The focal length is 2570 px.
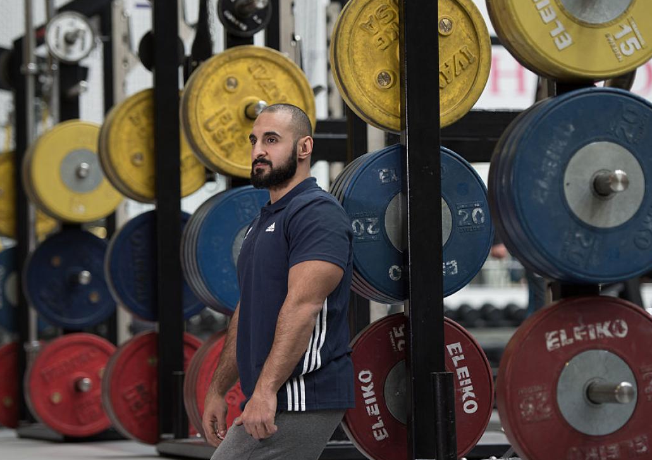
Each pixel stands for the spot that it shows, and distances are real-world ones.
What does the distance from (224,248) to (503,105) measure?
462 inches

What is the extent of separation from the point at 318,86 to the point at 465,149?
1.84m

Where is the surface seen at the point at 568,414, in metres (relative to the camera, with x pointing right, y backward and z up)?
(0.57, -6.08, -0.44)

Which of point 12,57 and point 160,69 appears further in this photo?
point 12,57

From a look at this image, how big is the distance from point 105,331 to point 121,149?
408 centimetres

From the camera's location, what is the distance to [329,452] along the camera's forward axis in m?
9.80

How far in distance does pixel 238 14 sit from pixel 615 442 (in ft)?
14.7

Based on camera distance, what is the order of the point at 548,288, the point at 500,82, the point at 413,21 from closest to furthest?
the point at 413,21
the point at 548,288
the point at 500,82

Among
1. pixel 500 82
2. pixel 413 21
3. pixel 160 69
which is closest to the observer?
pixel 413 21

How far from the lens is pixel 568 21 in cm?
651

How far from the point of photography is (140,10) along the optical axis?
66.8 feet

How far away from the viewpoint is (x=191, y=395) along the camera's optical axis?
10.0 m

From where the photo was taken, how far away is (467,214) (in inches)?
306

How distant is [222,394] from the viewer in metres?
7.44

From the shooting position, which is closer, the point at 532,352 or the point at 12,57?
the point at 532,352

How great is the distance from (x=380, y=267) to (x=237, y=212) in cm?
253

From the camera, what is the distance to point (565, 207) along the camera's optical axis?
617 cm

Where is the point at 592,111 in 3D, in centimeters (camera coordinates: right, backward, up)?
(65, -623, 29)

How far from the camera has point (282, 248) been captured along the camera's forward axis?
7047 millimetres

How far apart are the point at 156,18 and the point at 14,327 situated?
5.02 m

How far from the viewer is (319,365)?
6.91 m

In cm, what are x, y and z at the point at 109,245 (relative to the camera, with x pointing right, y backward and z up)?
(-98, -1158, -7)
